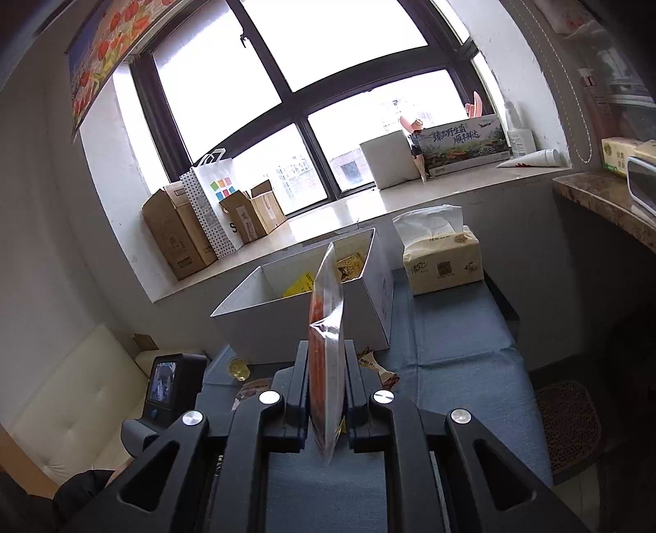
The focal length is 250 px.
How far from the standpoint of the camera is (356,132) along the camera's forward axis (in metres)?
0.922

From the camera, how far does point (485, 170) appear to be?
1.743 feet

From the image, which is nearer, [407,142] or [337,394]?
[337,394]

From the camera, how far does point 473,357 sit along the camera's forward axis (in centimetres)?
25.9

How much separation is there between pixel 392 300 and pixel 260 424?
1.348 feet

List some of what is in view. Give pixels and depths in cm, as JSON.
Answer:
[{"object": "open white box", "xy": [287, 320], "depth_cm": 36.6}, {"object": "tissue box", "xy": [443, 263], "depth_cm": 38.0}]

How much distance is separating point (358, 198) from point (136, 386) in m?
1.445

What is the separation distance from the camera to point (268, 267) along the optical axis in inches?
22.81

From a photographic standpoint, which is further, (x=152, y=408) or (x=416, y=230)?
(x=416, y=230)

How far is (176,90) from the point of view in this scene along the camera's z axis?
946mm

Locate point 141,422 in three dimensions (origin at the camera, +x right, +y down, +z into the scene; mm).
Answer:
(-191, 145, 183)

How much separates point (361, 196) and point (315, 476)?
858 millimetres

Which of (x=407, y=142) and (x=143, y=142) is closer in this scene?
(x=407, y=142)

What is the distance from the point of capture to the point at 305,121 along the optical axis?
925mm

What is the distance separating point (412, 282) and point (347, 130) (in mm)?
828

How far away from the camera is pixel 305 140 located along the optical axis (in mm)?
965

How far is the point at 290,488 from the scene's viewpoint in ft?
0.669

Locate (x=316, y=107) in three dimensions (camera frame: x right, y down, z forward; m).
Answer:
(-0.028, -0.745, 0.879)
